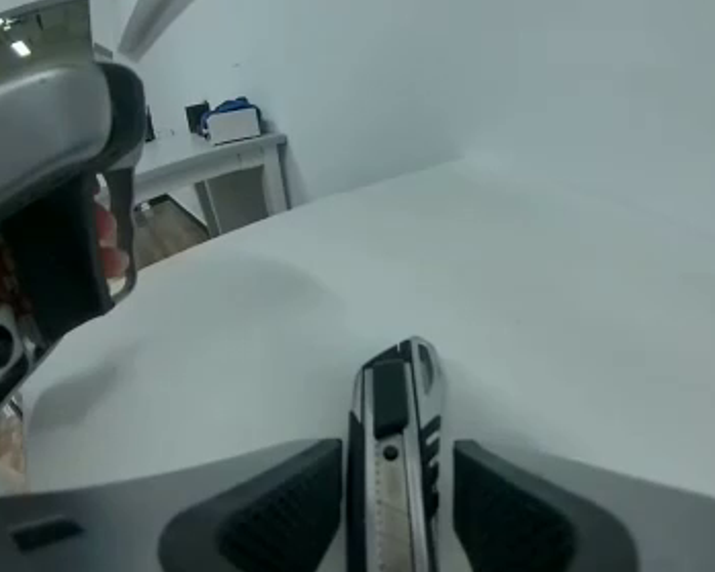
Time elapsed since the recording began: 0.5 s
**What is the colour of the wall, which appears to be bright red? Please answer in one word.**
White

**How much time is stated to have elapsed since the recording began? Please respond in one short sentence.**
The stated elapsed time is 0.5 s.

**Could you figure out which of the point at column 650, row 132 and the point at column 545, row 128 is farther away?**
The point at column 545, row 128.

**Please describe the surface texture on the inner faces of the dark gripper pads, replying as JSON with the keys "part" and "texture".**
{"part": "gripper pads", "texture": "ridged"}

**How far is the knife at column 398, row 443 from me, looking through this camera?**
Approx. 0.104 meters.

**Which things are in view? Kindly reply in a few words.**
Utility knife, gripper jaws, handheld device, tables, white box.

